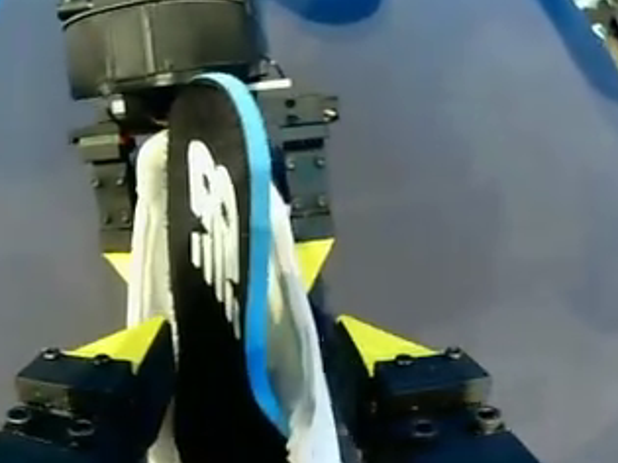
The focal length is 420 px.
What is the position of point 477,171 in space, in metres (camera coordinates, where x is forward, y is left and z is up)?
(0.285, -0.124, 0.040)

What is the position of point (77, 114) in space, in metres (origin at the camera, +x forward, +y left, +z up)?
(0.270, 0.175, 0.084)

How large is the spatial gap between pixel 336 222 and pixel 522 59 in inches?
9.34

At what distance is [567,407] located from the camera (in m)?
0.244

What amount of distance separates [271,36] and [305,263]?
0.196 metres

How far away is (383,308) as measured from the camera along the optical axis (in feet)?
0.835

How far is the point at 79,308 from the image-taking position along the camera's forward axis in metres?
0.236

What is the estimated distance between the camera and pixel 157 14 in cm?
11.2

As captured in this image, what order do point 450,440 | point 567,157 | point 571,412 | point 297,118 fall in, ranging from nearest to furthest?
point 450,440, point 297,118, point 571,412, point 567,157

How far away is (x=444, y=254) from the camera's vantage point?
267 mm

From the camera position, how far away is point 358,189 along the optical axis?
274mm

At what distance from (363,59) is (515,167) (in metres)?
0.145

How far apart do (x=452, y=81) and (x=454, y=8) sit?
0.089 m

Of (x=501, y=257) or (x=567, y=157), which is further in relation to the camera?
(x=567, y=157)

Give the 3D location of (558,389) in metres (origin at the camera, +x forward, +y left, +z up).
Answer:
(0.247, -0.182, -0.121)

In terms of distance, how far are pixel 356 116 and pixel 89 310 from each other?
22.5cm

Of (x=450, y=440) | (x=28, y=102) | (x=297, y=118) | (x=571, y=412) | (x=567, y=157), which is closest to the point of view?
(x=450, y=440)

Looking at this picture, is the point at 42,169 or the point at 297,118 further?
the point at 42,169

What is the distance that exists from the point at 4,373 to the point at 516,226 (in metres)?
0.372

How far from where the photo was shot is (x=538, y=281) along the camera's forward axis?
0.877 feet

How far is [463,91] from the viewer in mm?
303

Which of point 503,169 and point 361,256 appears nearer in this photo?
point 361,256

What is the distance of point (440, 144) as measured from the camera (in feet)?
0.947
